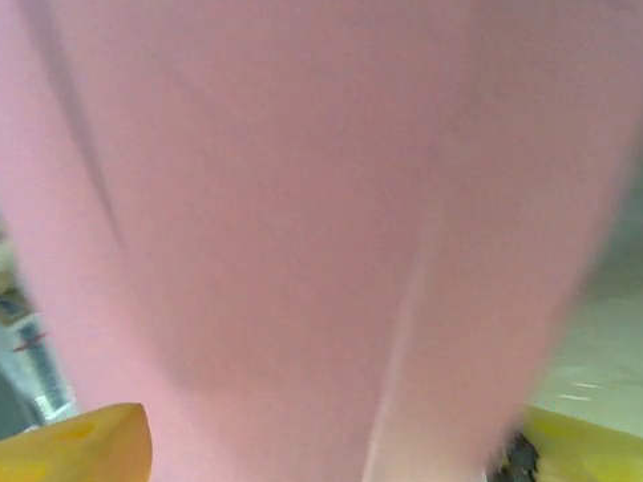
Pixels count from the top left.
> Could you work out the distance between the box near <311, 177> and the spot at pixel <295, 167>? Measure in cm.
~0.4 cm
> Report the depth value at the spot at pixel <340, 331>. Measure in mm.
~120 mm
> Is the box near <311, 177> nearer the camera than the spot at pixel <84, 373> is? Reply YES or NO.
YES
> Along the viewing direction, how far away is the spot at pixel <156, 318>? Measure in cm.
~18.3 cm
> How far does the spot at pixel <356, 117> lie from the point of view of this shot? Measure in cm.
~8.9 cm
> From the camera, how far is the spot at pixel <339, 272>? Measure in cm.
~11.1 cm
